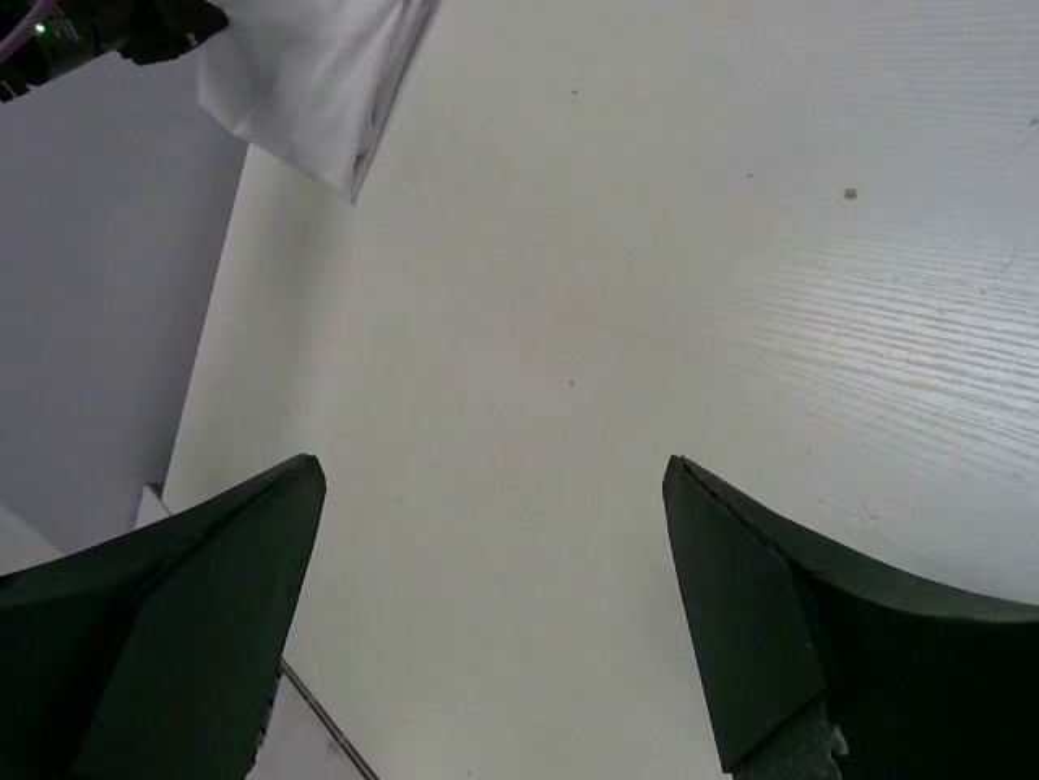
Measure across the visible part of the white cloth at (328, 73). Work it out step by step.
Real size ≈ 16.5 cm
Edge pixels: (224, 30), (394, 100)
Size in the image = √((394 − 224)² + (100 − 30)²) = 184 px
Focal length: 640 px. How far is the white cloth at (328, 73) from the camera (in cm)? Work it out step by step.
Distance = focal length × real size ÷ size in the image = 640 × 16.5 ÷ 184 = 57.4 cm
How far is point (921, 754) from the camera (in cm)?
6.0
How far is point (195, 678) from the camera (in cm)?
9.2
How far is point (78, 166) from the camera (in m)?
0.701
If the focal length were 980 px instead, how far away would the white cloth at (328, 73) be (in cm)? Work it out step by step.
Distance = focal length × real size ÷ size in the image = 980 × 16.5 ÷ 184 = 87.9 cm
